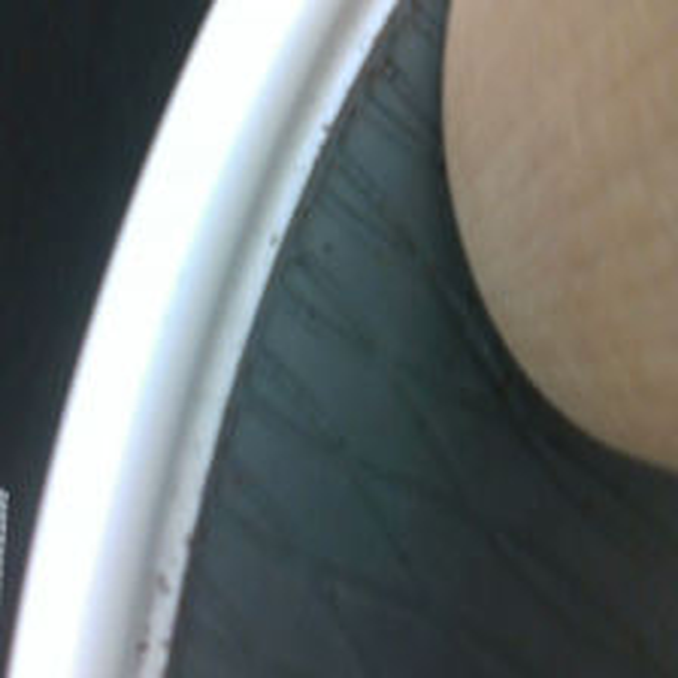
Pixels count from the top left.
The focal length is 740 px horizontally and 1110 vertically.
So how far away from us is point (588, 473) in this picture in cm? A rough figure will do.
It's 10 cm away.
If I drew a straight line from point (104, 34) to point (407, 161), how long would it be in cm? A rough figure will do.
My estimate is 21 cm.
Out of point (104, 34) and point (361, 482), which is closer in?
The closer one is point (361, 482).
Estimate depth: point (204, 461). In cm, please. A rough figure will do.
Roughly 9 cm.
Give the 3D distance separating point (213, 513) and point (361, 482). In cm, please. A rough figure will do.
Straight line: 2 cm.
